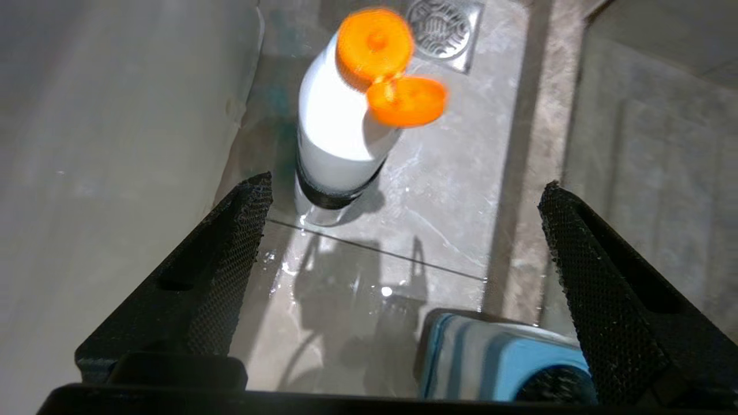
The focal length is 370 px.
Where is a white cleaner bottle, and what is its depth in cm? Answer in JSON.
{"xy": [347, 111], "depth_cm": 16.8}
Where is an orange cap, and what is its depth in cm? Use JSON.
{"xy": [406, 98], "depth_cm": 13.5}
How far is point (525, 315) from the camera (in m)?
0.376
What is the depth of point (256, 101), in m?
0.404
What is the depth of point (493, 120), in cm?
45.3
